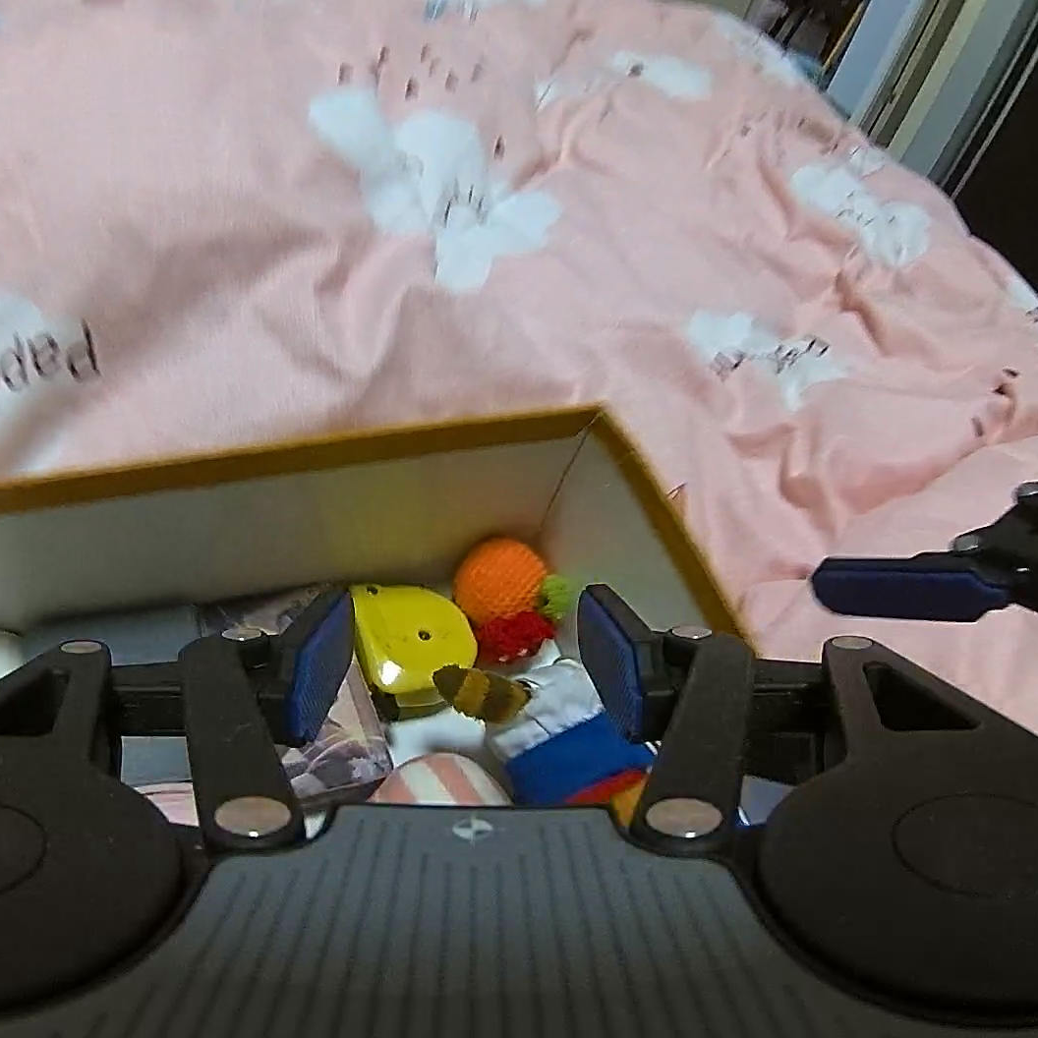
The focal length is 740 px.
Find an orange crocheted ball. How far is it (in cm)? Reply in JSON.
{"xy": [497, 581], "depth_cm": 30.5}
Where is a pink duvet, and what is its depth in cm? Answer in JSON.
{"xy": [126, 204], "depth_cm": 32.5}
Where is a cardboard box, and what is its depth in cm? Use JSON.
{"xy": [394, 506], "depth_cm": 27.7}
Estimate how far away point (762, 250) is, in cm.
59.6
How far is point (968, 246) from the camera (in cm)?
68.1
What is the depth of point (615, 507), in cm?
27.8
